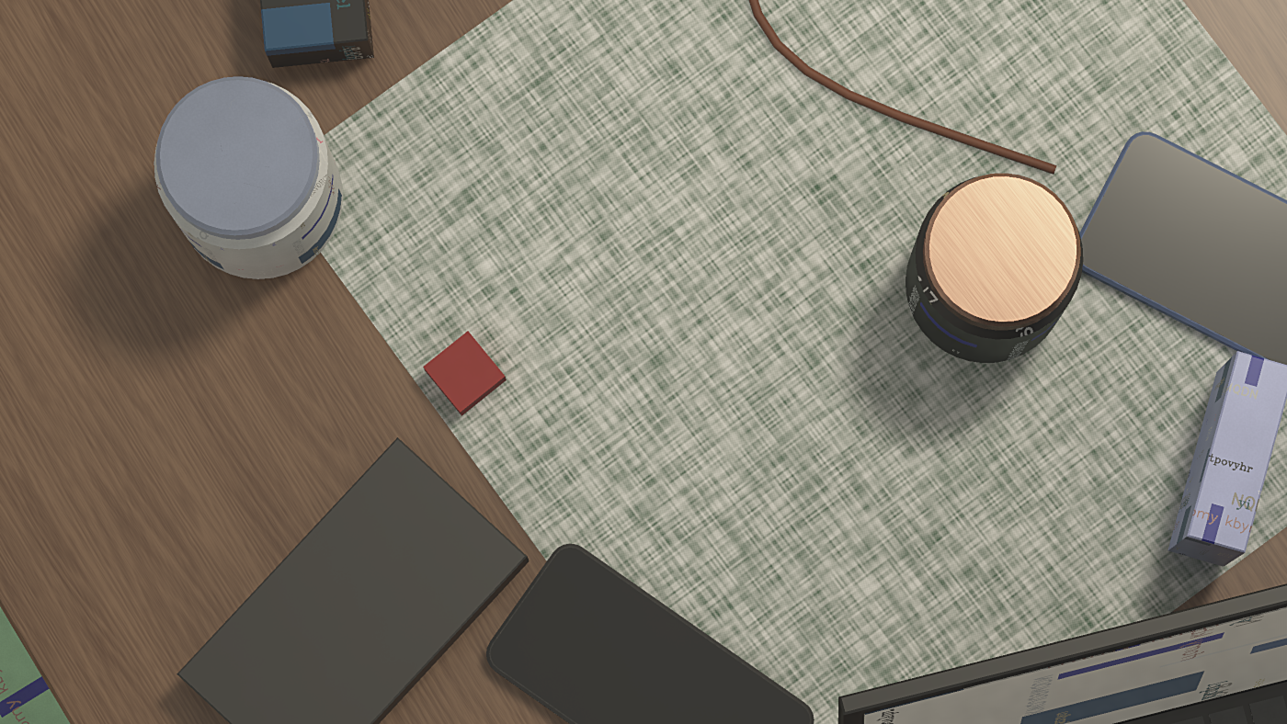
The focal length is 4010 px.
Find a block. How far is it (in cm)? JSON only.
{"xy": [464, 373], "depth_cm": 185.1}
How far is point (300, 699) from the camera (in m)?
1.82
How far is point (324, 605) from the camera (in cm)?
182.4
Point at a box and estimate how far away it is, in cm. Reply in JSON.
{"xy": [1231, 459], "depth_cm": 178.6}
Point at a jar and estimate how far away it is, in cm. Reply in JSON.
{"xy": [994, 267], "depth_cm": 176.7}
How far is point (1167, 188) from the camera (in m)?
1.87
